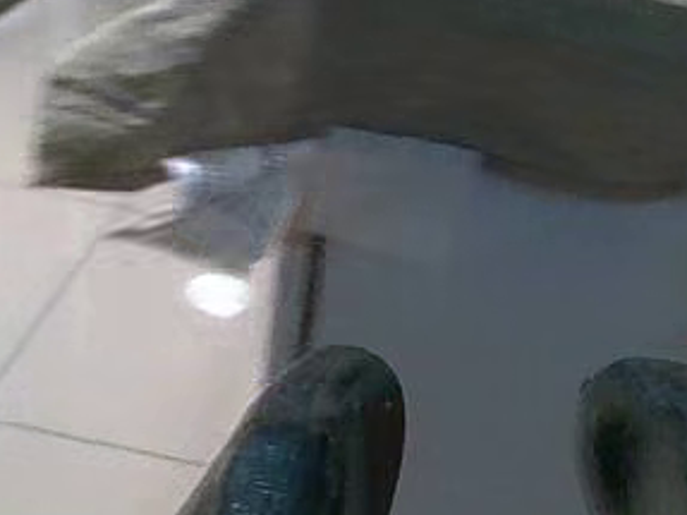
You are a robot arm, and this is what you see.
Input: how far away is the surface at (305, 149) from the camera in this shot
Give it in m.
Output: 0.412 metres
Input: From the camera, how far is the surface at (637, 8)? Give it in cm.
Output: 37.0 centimetres
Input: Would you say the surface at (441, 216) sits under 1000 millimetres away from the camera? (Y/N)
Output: Y
